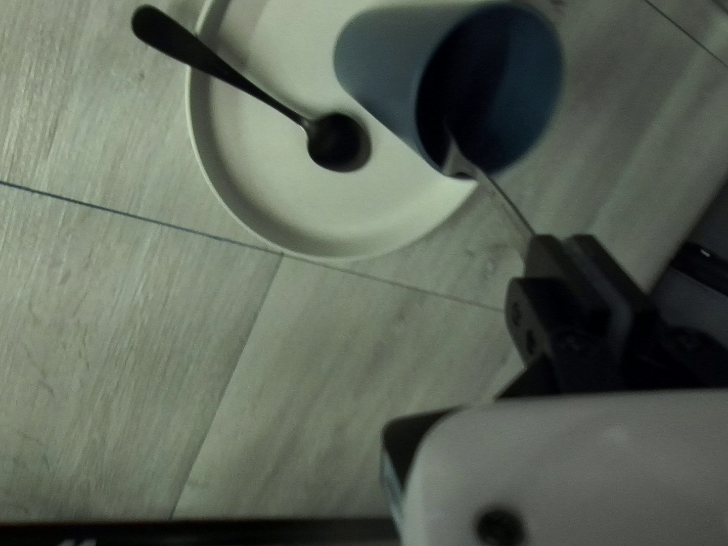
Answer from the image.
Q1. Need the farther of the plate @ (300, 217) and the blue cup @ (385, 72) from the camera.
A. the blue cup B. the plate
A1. B.

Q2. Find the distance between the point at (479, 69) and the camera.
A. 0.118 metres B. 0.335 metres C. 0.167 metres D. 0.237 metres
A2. B.

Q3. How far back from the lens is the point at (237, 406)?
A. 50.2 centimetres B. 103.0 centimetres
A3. A.

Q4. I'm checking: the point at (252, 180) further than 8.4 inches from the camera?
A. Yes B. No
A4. A.

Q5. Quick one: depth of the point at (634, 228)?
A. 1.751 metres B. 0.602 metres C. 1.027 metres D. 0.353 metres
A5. B.

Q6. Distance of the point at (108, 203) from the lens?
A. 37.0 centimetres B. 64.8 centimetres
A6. A.

